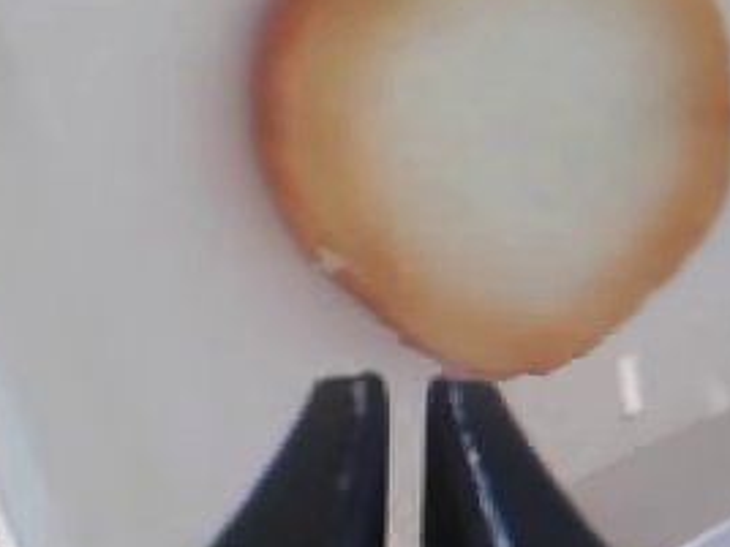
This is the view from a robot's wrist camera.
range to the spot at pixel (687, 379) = 0.298 m
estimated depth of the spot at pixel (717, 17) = 0.255 m
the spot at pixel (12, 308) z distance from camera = 0.234 m
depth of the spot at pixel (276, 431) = 0.262 m
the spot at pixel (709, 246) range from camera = 0.290 m
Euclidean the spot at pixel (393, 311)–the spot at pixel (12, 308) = 0.067 m
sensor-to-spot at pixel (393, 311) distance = 0.245 m
